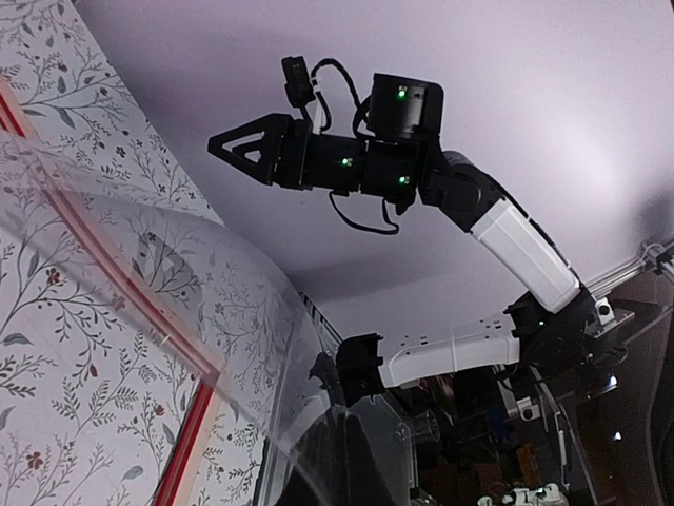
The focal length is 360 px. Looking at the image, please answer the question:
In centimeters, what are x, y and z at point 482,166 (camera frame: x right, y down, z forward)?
(25.1, -13.8, 55.9)

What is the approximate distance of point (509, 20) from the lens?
425 millimetres

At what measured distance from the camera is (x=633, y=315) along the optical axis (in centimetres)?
60.2

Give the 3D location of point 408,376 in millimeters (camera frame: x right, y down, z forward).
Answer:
(101, 174, 457)

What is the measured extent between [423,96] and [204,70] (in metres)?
0.364

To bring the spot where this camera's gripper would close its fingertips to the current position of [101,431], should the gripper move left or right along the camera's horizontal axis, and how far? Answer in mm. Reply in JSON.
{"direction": "left", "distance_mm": 201}

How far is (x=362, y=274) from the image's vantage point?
2.199 feet

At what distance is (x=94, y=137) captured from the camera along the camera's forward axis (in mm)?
363

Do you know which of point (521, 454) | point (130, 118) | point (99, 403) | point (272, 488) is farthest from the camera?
point (521, 454)

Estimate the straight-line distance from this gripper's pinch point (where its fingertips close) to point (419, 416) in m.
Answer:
0.827

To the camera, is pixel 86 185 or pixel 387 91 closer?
pixel 387 91

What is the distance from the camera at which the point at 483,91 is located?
49.0 cm

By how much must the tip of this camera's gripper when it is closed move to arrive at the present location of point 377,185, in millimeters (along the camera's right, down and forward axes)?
(43, -113, 252)

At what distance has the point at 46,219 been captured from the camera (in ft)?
0.884

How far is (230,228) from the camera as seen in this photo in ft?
1.997

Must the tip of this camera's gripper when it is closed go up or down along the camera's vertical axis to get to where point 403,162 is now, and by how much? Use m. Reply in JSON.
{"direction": "up", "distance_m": 0.134}

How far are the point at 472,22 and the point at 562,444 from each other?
73.9 centimetres

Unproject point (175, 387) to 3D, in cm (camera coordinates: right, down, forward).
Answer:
(-16.8, 14.8, 33.7)

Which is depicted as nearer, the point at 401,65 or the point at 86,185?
the point at 86,185

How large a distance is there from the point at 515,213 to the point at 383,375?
0.268 metres

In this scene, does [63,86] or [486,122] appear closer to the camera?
[63,86]

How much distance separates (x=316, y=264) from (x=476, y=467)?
209.0 centimetres

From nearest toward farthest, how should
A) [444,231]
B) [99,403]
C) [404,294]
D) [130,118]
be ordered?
[99,403] < [130,118] < [444,231] < [404,294]

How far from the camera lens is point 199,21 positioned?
44.8 cm

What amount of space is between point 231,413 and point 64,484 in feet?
0.745

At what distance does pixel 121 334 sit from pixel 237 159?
8.21 inches

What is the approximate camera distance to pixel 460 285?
2.209ft
